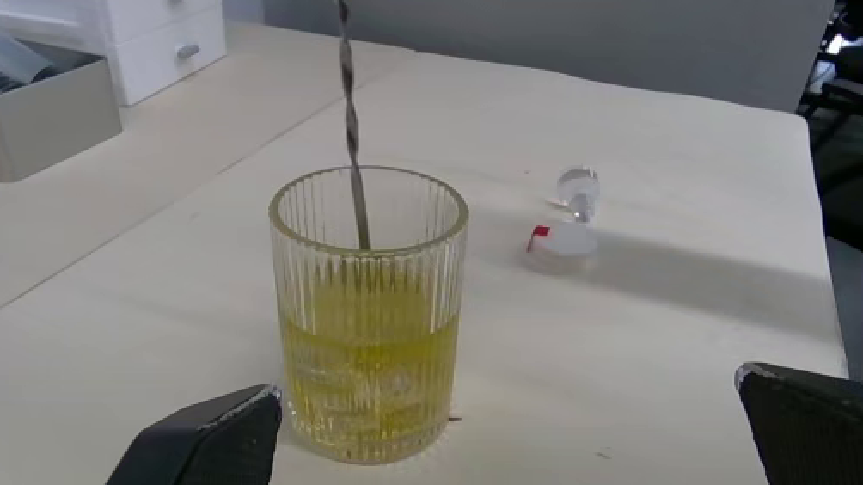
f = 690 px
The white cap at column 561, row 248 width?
40 mm, roughly.
